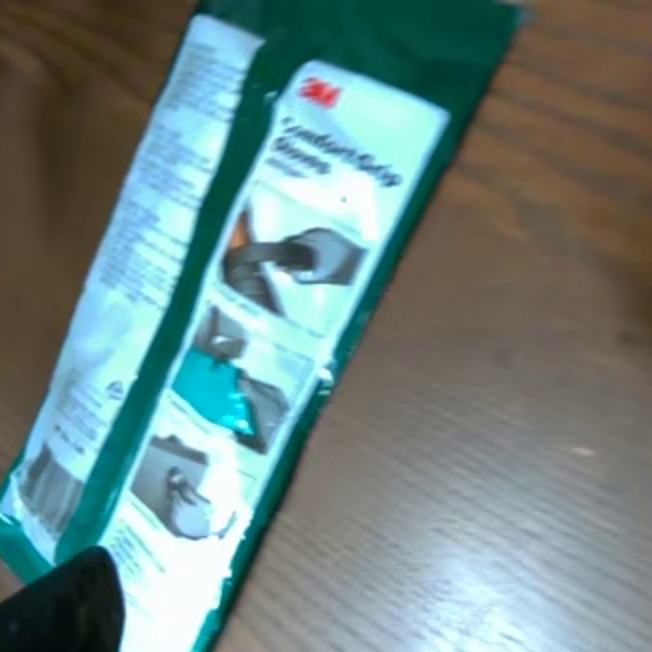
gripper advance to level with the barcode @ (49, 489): 6.4 inches.
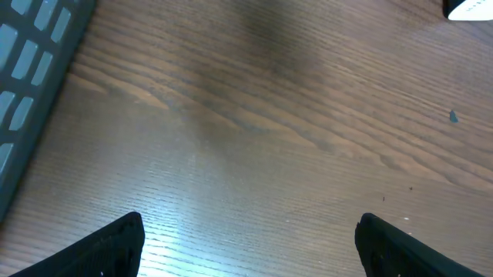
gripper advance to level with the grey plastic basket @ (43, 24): 4.5 inches.
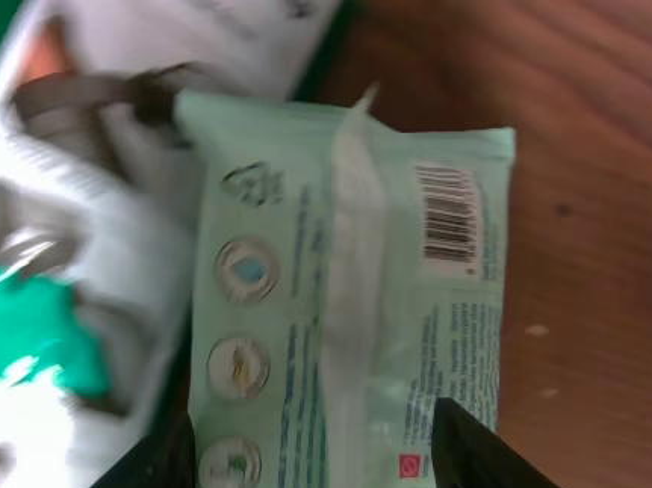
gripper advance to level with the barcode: 1.2 inches.
